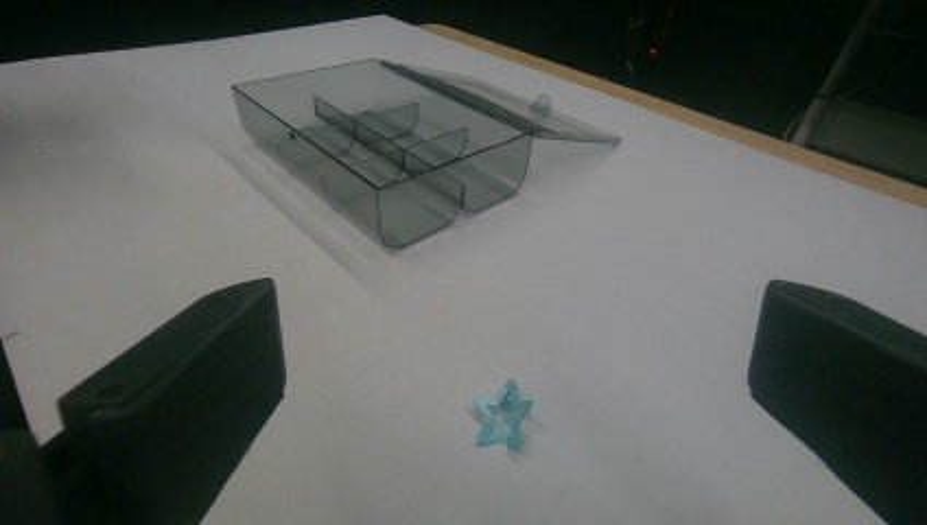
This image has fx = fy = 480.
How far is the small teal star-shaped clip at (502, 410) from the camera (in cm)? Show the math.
Real size ≈ 2.4 cm
Opposite edges: (498, 441), (506, 384)
Apparent size = sqrt((506 - 498)^2 + (441 - 384)^2) = 58 px
Distance = focal length * real size / apparent size = 480 * 2.4 / 58 = 19.9 cm
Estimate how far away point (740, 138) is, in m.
0.469
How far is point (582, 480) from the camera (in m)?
0.178
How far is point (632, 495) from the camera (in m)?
0.174
